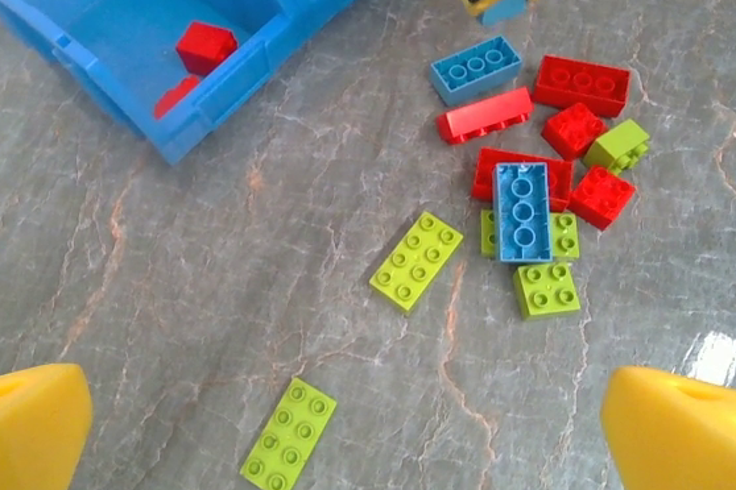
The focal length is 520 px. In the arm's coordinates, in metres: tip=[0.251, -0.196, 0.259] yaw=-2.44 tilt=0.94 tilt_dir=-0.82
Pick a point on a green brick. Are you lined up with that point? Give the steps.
Green brick: at (562, 235)
Where the gripper would land if lowered straight down: (378, 444)
Offset right in the image ~ 0.130 m
Offset up in the image ~ 0.126 m
Image right, in the arm's axes = (cos(yaw), sin(yaw)) = (cos(-2.44), sin(-2.44)) = (-0.764, -0.645)
Image up, in the arm's axes = (-sin(yaw), cos(yaw)) = (0.645, -0.764)
Move = offset right * image right + offset up * image up = 0.130 * (-0.764, -0.645) + 0.126 * (0.645, -0.764) = (-0.018, -0.180) m
New position = tip + move = (0.251, -0.196) + (-0.018, -0.180) = (0.233, -0.376) m
Length of the move = sqrt((-0.018)**2 + (-0.180)**2) = 0.181 m
Lined up (within 0.02 m)? 0.181 >= 0.02, so no
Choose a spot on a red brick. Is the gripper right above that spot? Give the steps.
Red brick: at (484, 175)
Where the gripper would land if lowered straight down: (378, 444)
Offset right in the image ~ 0.082 m
Offset up in the image ~ 0.170 m
Image right, in the arm's axes = (cos(yaw), sin(yaw)) = (cos(-2.44), sin(-2.44)) = (-0.764, -0.645)
Image up, in the arm's axes = (-sin(yaw), cos(yaw)) = (0.645, -0.764)
Move = offset right * image right + offset up * image up = 0.082 * (-0.764, -0.645) + 0.170 * (0.645, -0.764) = (0.047, -0.183) m
New position = tip + move = (0.251, -0.196) + (0.047, -0.183) = (0.298, -0.379) m
Length of the move = sqrt(0.047**2 + (-0.183)**2) = 0.189 m
Lined up (within 0.02 m)? 0.189 >= 0.02, so no
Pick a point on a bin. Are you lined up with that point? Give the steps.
Bin: at (239, 86)
Where the gripper would land if lowered straight down: (378, 444)
Offset right in the image ~ -0.095 m
Offset up in the image ~ 0.248 m
Image right, in the arm's axes = (cos(yaw), sin(yaw)) = (cos(-2.44), sin(-2.44)) = (-0.764, -0.645)
Image up, in the arm's axes = (-sin(yaw), cos(yaw)) = (0.645, -0.764)
Move = offset right * image right + offset up * image up = -0.095 * (-0.764, -0.645) + 0.248 * (0.645, -0.764) = (0.233, -0.128) m
New position = tip + move = (0.251, -0.196) + (0.233, -0.128) = (0.484, -0.324) m
Length of the move = sqrt(0.233**2 + (-0.128)**2) = 0.266 m
Lined up (within 0.02 m)? 0.266 >= 0.02, so no
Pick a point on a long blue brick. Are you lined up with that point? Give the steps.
Long blue brick: at (522, 208)
Where the gripper would land if lowered straight down: (378, 444)
Offset right in the image ~ 0.100 m
Offset up in the image ~ 0.137 m
Image right, in the arm's axes = (cos(yaw), sin(yaw)) = (cos(-2.44), sin(-2.44)) = (-0.764, -0.645)
Image up, in the arm's axes = (-sin(yaw), cos(yaw)) = (0.645, -0.764)
Move = offset right * image right + offset up * image up = 0.100 * (-0.764, -0.645) + 0.137 * (0.645, -0.764) = (0.012, -0.169) m
New position = tip + move = (0.251, -0.196) + (0.012, -0.169) = (0.263, -0.365) m
Length of the move = sqrt(0.012**2 + (-0.169)**2) = 0.169 m
Lined up (within 0.02 m)? 0.169 >= 0.02, so no
